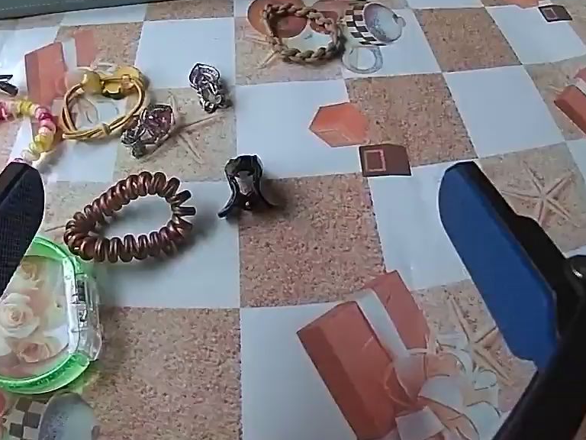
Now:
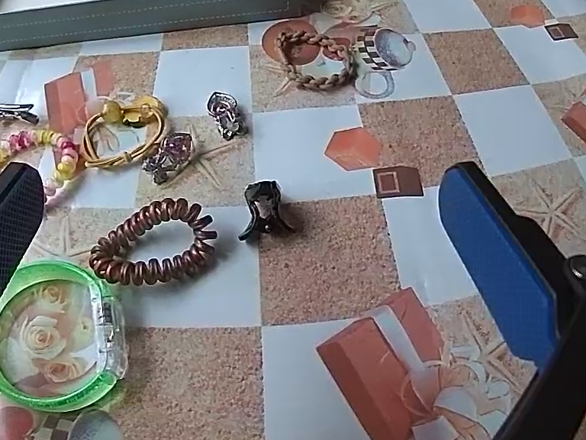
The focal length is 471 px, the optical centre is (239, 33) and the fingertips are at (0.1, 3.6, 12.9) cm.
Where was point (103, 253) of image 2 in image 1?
[78, 229]
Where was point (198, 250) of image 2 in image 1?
[176, 227]
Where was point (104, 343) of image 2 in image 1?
[77, 322]
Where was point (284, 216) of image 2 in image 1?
[266, 193]
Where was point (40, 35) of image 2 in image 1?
[22, 4]
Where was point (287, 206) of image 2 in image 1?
[269, 182]
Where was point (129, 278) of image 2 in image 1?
[104, 255]
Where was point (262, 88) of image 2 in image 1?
[246, 60]
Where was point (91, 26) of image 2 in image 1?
out of view
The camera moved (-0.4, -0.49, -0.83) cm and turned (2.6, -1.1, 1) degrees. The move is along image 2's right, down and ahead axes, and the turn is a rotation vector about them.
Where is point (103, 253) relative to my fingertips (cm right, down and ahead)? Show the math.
Match in image 1: (78, 229)
Lens distortion: too large to triangulate
Estimated depth ≈ 19.7 cm
Right of the camera ≈ -6.4 cm
Down from the camera ≈ 10.3 cm
Offset = (right, down, depth) − fingertips = (-6.4, 10.3, 19.7) − (0.1, 3.6, 12.9) = (-6.5, 6.7, 6.8) cm
Between the fingers? no
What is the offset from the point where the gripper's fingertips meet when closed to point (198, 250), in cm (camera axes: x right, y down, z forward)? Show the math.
Match in image 1: (176, 227)
Lens distortion: too large to triangulate
Estimated depth ≈ 19.8 cm
Right of the camera ≈ -1.9 cm
Down from the camera ≈ 9.9 cm
Offset = (right, down, depth) − fingertips = (-1.9, 9.9, 19.8) − (0.1, 3.6, 12.9) = (-2.0, 6.3, 6.9) cm
Between the fingers? no
